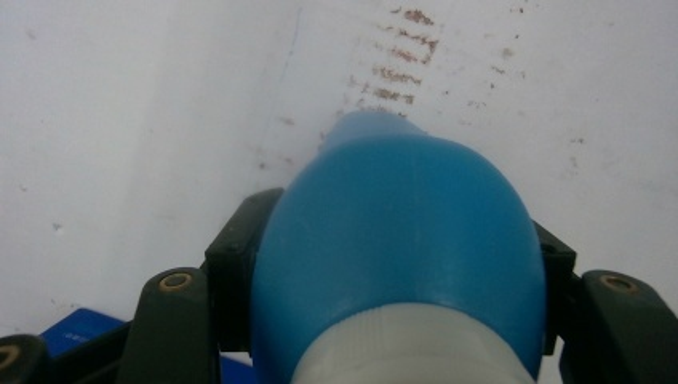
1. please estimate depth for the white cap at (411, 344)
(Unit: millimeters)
Measured from the camera, the white cap at (411, 344) is 50mm away.
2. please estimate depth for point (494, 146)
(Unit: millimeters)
Measured from the camera, point (494, 146) is 213mm away.
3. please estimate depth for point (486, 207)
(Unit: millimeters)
Measured from the camera, point (486, 207) is 71mm away.
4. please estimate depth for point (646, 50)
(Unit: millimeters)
Measured from the camera, point (646, 50) is 197mm away.
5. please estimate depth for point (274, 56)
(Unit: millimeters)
Measured from the camera, point (274, 56) is 205mm away.
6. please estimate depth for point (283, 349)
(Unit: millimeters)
Measured from the camera, point (283, 349) is 65mm away.
